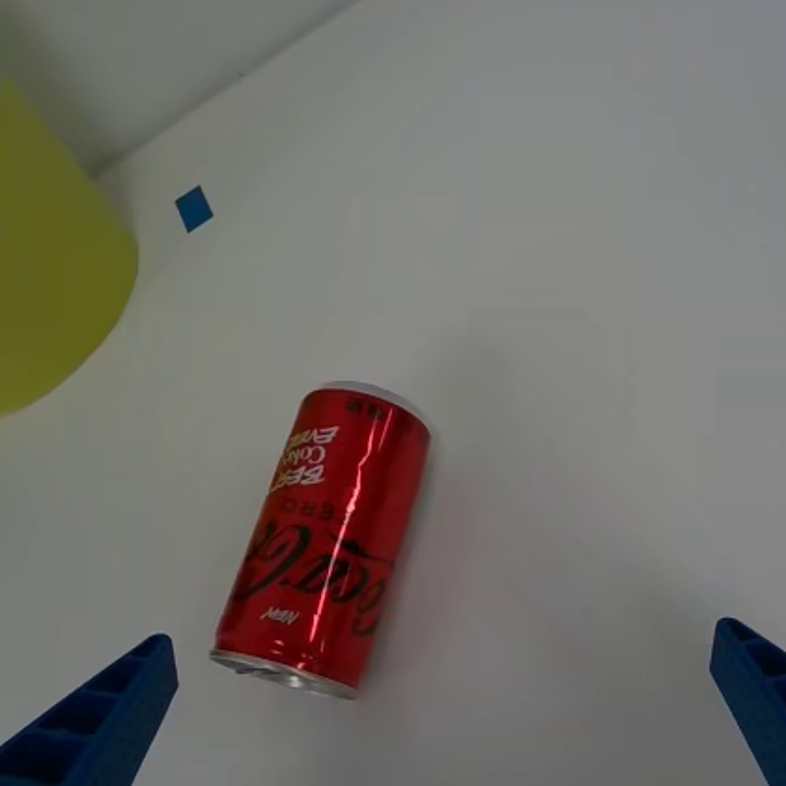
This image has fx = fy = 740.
The span of the small red aluminium soda can along its longest direction is 111 millimetres.
Width-wise, the small red aluminium soda can comes in at 49 millimetres.
The small red aluminium soda can lies at roughly 235 millimetres from the camera.
